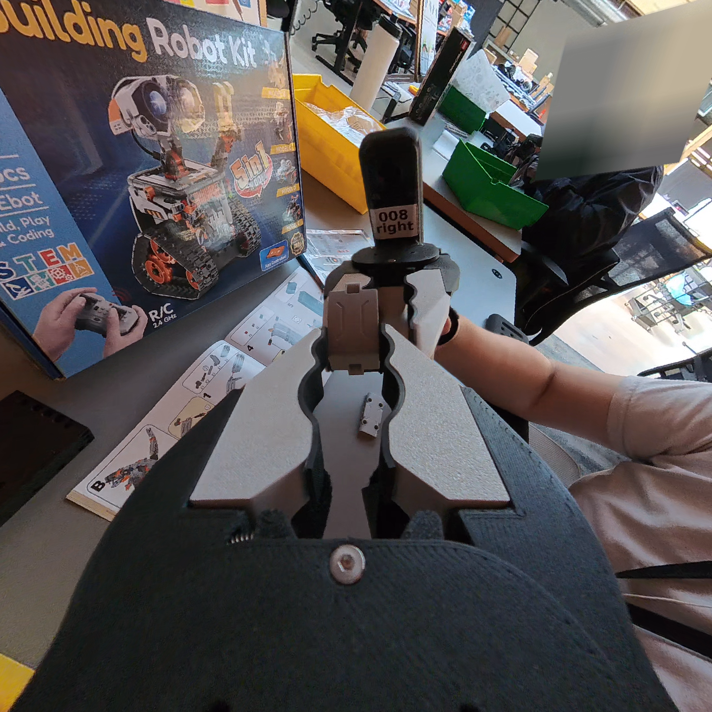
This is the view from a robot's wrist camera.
Give me the depth of pixel [352, 314]. (Unit: centimeters) Just the number.
14.2
how far away is pixel [65, 250] from the camera in this shot
(Unit: centimeters) Just the number.
20.7
How far does the camera sit from pixel [257, 465]? (Unit: centimeters) Just the number.
7.1
Along the viewing direction, how far away is pixel [158, 565]? (Unit: centimeters) Just the number.
5.4
What's the 3D distance pixel [257, 465] to pixel [158, 565]? (Unit: centimeters) Just the number.
2.4
depth of pixel [41, 242]
(Unit: centimeters) Just the number.
19.5
Which is the closer of the two, pixel [76, 96] or pixel [147, 180]?
pixel [76, 96]
Please give distance of pixel [352, 314] from pixel [76, 96]. (Unit: centimeters) Just the number.
23.0
